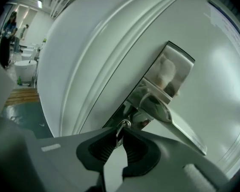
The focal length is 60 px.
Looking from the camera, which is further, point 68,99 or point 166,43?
point 68,99

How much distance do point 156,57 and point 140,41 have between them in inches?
1.94

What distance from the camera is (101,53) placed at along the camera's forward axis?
12.7 cm

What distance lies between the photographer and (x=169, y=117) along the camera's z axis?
98mm

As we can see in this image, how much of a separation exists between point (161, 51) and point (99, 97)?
16.0cm

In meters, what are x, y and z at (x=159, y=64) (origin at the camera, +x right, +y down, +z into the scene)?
(0.066, -0.054, 0.092)

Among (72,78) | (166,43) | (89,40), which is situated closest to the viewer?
(166,43)

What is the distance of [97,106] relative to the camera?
0.496ft

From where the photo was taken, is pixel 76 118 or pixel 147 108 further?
pixel 76 118

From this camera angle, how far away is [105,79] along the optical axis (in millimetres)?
135

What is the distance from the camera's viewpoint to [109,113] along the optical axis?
0.139 metres

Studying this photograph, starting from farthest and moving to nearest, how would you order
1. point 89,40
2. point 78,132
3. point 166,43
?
point 78,132 > point 89,40 > point 166,43

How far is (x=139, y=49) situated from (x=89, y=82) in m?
0.132

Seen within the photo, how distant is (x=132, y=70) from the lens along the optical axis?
0.380 ft

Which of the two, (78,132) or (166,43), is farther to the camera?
(78,132)

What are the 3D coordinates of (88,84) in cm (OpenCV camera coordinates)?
(-7.7, -2.7, 14.7)

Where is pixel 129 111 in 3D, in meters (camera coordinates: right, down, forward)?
(0.020, 0.032, 0.129)

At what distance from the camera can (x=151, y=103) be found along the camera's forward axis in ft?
0.352

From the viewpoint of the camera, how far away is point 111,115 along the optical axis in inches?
5.44

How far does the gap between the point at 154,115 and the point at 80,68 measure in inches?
8.10

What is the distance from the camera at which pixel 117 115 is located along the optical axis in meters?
0.134

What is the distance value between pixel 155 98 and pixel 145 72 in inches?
1.94

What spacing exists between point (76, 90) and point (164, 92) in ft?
0.690
